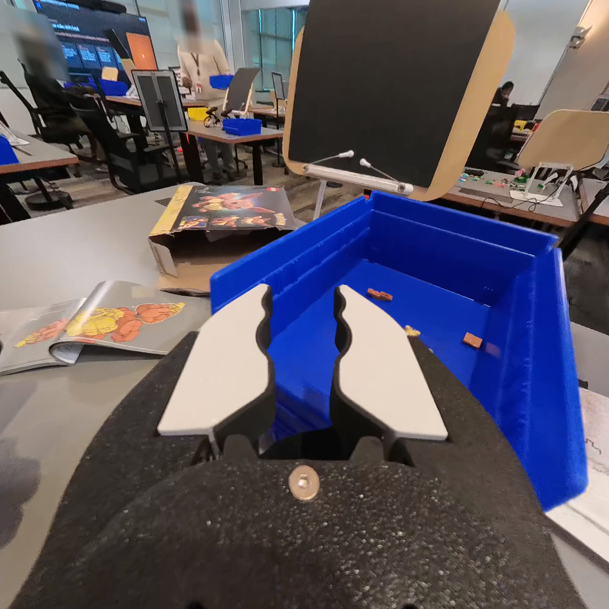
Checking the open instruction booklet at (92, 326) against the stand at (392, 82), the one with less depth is the open instruction booklet.
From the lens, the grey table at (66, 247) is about five hundred thirty-six millimetres away.
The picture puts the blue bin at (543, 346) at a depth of one hundred sixty-eight millimetres.
